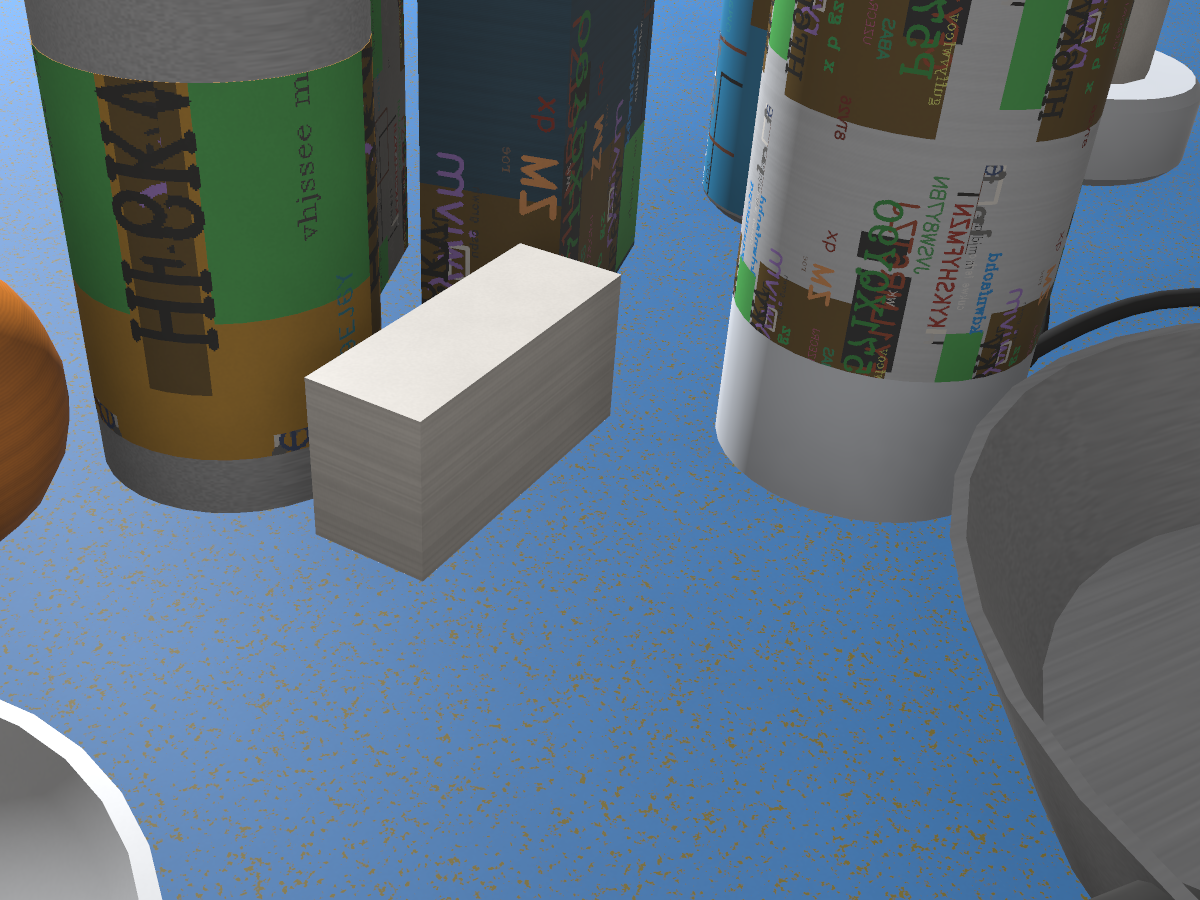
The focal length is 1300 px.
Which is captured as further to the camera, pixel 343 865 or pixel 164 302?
pixel 164 302

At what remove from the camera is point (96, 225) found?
27.0cm

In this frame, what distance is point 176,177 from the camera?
25.9cm

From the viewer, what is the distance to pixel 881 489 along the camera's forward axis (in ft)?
1.02

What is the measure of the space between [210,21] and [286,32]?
0.048 ft

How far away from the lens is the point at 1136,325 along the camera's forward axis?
1.366 feet

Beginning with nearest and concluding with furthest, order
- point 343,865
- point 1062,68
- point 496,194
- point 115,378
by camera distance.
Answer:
point 343,865, point 1062,68, point 115,378, point 496,194

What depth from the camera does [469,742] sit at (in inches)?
9.83

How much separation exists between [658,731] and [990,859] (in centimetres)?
6.5

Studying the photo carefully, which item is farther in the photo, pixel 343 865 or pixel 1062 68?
pixel 1062 68

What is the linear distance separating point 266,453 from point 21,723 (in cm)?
10.1

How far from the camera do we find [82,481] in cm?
31.1

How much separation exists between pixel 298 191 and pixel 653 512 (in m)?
0.11

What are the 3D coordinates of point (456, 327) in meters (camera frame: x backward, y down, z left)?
(-0.299, -0.028, 0.033)

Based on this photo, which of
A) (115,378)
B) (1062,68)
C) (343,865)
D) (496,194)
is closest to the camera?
(343,865)

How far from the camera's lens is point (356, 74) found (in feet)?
0.89

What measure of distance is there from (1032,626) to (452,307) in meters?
0.15

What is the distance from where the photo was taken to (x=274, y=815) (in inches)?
9.14

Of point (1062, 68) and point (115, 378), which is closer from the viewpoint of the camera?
point (1062, 68)

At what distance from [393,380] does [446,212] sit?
8.3 centimetres

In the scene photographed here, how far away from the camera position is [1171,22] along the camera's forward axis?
29.08 inches

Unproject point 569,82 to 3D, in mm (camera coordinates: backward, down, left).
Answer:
(-319, -90, 7)

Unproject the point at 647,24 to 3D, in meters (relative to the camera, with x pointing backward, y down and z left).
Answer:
(-0.393, -0.128, -0.014)
